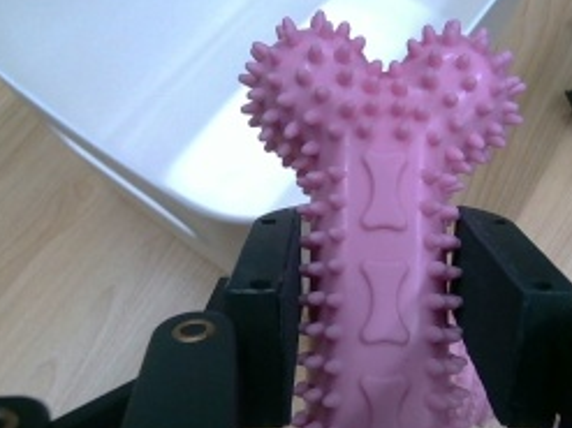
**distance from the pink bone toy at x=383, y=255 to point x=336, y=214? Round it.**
0.01 m.

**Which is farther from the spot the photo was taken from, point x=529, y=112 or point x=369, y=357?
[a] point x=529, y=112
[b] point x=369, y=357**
a

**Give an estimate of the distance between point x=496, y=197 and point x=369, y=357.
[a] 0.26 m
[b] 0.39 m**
a

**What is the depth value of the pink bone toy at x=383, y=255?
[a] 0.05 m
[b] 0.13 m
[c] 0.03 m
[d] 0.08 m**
d

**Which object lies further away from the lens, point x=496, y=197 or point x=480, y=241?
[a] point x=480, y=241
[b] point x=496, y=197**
b

